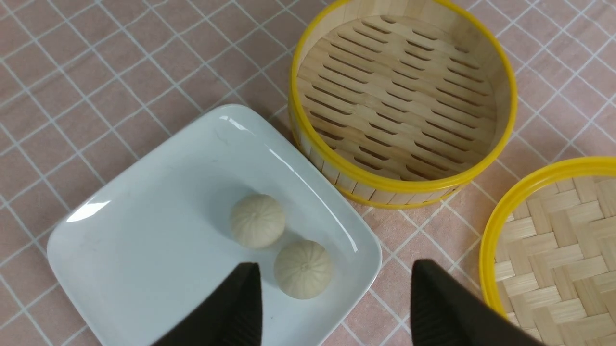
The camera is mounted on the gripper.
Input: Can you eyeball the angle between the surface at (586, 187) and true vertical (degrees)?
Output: 65°
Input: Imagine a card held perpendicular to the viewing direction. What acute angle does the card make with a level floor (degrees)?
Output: 21°
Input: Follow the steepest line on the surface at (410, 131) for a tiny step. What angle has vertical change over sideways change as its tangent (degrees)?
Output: 3°
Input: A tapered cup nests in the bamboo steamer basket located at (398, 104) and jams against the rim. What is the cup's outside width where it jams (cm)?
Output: 20.5 centimeters
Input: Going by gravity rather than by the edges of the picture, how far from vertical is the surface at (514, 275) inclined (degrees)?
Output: 84°
